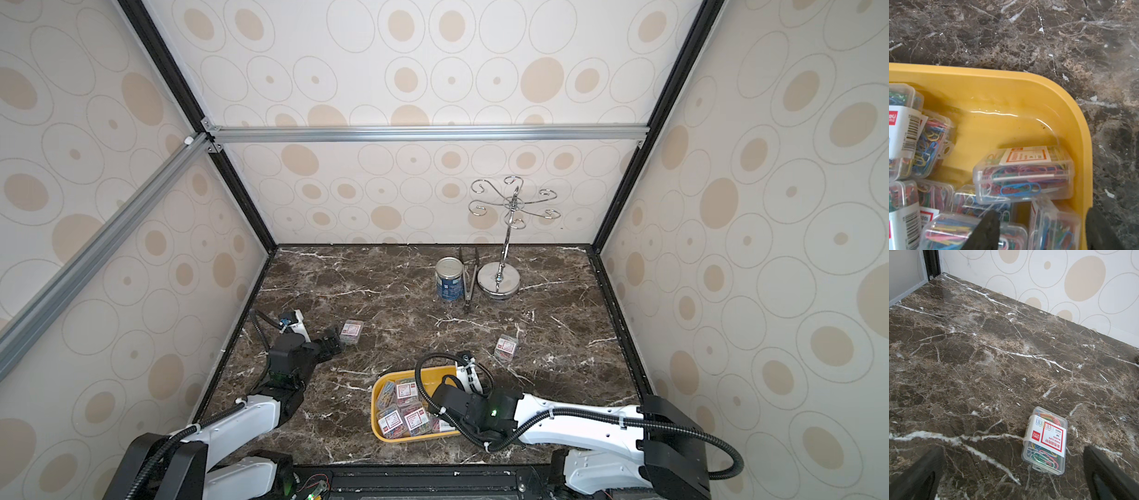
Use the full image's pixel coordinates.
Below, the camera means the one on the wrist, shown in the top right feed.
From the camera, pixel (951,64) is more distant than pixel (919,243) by 7.8cm.
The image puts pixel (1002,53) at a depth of 20.9cm.
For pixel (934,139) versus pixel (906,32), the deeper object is pixel (906,32).
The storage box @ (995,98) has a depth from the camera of 17.0cm.
